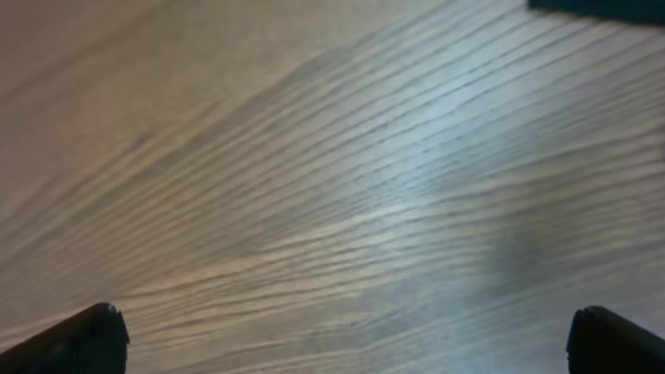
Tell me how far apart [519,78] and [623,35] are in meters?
0.07

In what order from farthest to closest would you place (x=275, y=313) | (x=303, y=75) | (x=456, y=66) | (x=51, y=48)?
(x=51, y=48)
(x=275, y=313)
(x=303, y=75)
(x=456, y=66)

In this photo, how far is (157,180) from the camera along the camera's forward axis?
0.40m

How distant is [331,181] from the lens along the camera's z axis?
350mm

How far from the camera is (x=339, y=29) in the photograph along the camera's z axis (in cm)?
33.6

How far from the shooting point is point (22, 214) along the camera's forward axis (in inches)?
17.58

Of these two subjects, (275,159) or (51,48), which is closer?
(275,159)

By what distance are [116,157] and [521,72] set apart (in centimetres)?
32.9

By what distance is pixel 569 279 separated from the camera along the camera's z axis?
305mm

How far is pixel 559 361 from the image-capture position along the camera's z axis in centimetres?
31.2

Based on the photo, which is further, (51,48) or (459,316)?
(51,48)

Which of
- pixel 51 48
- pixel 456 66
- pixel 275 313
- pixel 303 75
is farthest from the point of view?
pixel 51 48

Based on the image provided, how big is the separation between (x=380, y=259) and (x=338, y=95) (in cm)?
12.2

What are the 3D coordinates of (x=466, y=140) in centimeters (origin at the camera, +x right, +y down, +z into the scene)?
(9.1, -3.1, 31.6)

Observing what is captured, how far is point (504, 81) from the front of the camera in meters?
0.30

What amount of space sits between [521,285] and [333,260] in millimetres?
131

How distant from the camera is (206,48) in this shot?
0.37 meters

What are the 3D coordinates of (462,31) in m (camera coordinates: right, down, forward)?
(0.088, -0.105, 0.310)

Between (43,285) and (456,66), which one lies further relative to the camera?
(43,285)

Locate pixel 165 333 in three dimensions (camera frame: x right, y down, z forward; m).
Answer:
(-0.139, 0.122, 0.408)

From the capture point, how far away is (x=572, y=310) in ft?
1.00

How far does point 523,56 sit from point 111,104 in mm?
330

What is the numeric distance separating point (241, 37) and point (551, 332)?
30.4cm
